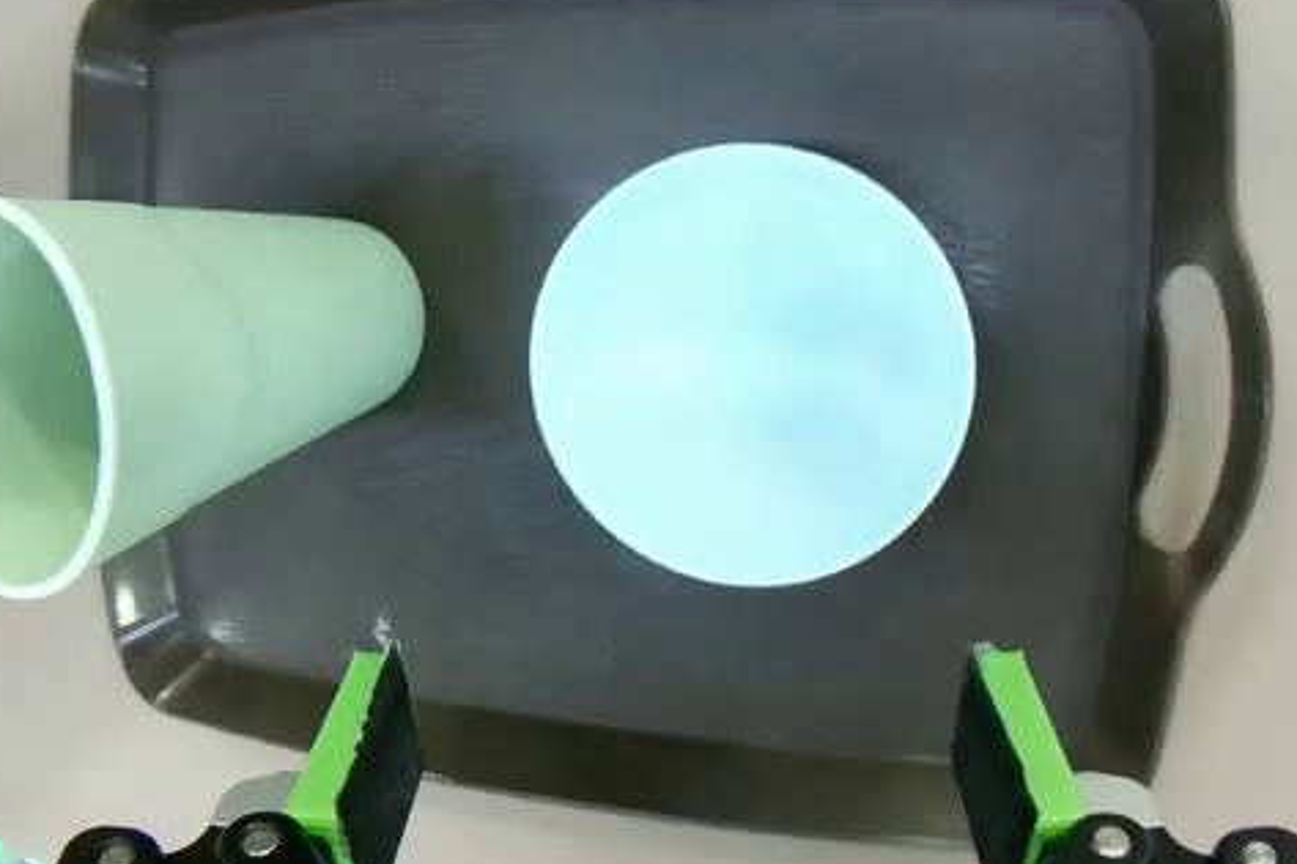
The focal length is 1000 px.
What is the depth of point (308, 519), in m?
0.347
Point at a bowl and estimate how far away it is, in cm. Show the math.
Position in the image: (752, 363)
Endpoints: (594, 206), (910, 522)
Size in pixels = sqrt((910 - 594)**2 + (522 - 206)**2) = 447 px
Actual size ~ 11.2 cm
Distance = focal length * actual size / size in pixels = 1000 * 11.2 / 447 = 25.1 cm
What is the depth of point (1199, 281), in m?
0.260
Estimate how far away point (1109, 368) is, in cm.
27.8
